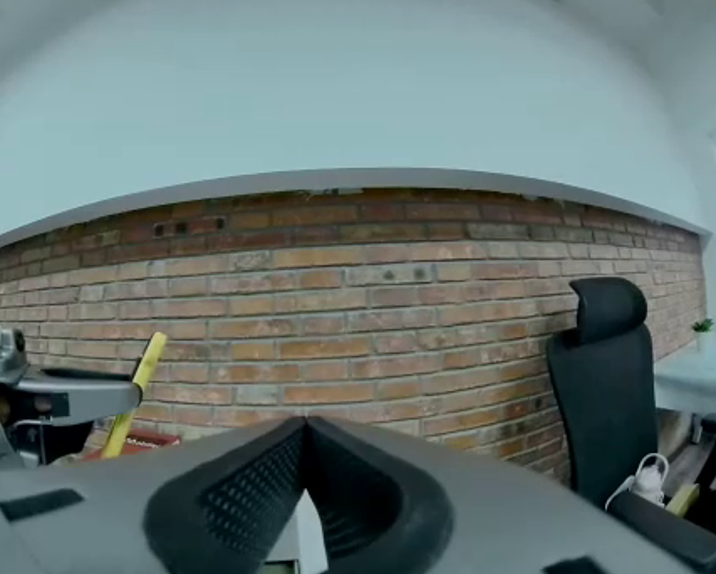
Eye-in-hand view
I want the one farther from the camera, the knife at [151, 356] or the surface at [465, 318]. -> the surface at [465, 318]
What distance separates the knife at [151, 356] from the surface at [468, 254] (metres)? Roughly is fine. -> 0.72 metres
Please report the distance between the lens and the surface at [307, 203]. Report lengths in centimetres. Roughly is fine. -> 63 centimetres
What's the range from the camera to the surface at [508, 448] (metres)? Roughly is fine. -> 0.64 metres
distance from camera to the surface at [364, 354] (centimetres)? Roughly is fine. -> 61 centimetres
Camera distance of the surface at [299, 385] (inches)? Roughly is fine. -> 23 inches
